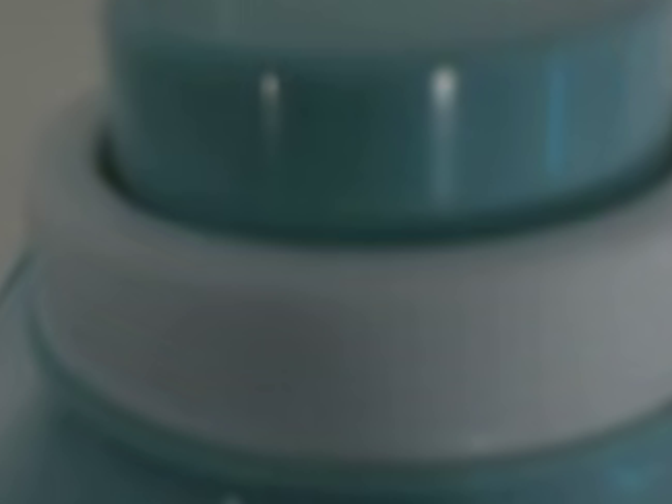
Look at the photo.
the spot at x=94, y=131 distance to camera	11.3 inches
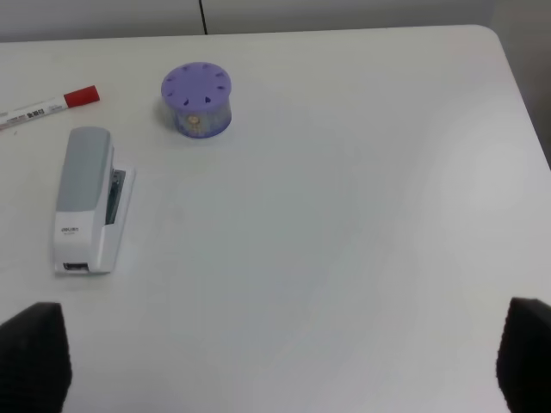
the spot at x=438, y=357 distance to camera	16.9 inches
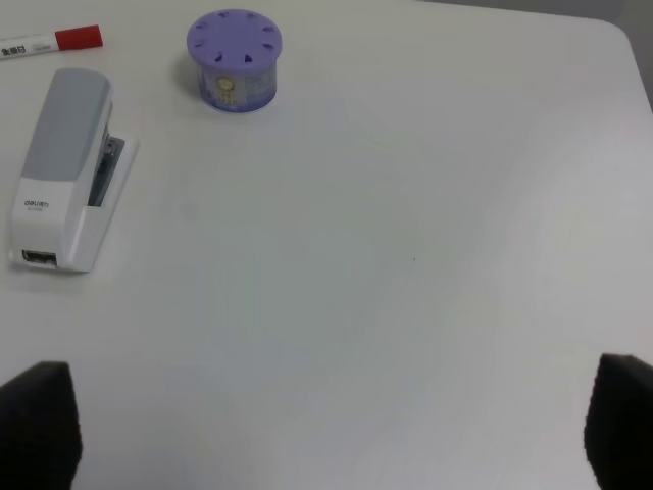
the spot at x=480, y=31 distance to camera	24.4 inches
